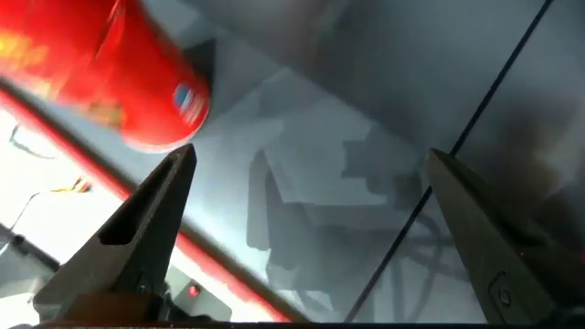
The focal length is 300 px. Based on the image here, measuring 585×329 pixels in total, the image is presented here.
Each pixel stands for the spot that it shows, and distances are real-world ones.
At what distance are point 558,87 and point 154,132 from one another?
274 mm

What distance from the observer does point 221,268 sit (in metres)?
0.196

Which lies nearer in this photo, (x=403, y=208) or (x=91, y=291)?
(x=91, y=291)

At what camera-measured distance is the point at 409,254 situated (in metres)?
0.184

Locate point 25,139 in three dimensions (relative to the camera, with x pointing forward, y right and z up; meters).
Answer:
(0.222, -0.204, 0.021)

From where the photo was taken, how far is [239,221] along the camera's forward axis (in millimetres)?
198

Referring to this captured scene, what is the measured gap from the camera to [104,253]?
0.072m

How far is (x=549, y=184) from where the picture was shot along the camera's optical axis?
0.192 meters

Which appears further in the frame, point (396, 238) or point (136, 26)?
point (396, 238)

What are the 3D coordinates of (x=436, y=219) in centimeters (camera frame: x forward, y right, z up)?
(18.8, 9.1, -3.4)

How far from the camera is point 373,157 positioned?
200 millimetres

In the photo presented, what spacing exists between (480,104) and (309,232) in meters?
0.148

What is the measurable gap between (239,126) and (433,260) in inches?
6.08

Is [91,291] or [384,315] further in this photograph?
[384,315]

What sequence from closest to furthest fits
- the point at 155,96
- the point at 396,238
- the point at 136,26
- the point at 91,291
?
the point at 91,291
the point at 136,26
the point at 155,96
the point at 396,238

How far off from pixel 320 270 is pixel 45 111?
239mm

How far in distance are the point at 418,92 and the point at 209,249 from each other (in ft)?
0.596

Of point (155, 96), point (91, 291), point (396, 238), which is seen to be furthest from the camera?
point (396, 238)

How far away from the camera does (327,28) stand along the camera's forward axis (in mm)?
226

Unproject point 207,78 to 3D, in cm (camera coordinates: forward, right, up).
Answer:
(22.3, -6.5, 6.7)

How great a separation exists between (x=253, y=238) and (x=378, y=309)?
0.088m

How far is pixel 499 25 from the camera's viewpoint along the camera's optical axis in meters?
0.217

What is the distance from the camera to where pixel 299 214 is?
195 millimetres
